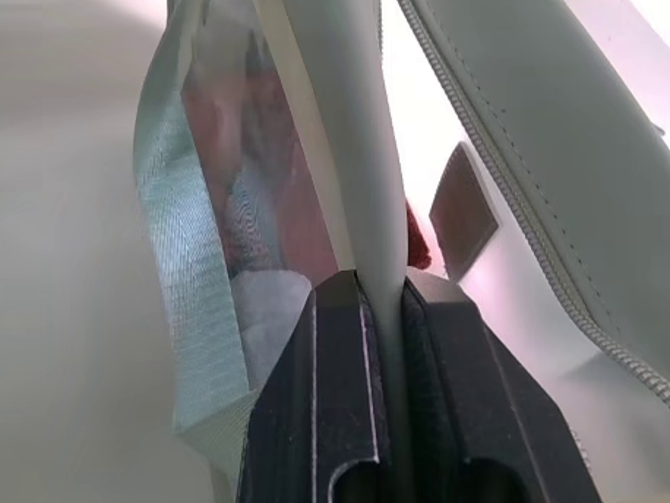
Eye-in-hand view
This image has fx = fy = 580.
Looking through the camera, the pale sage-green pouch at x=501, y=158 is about 0.114 meters away.
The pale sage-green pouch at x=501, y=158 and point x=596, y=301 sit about 0.032 meters from each other.
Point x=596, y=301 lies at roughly 0.105 meters from the camera.
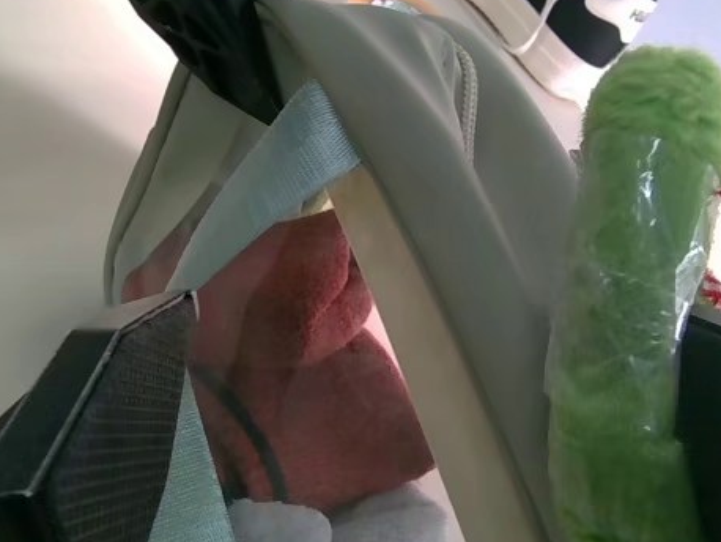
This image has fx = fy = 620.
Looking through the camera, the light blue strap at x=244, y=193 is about 0.128 meters away.
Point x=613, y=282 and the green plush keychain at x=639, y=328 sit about 0.006 meters from each other.
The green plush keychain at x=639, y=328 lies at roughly 0.074 meters from the camera.
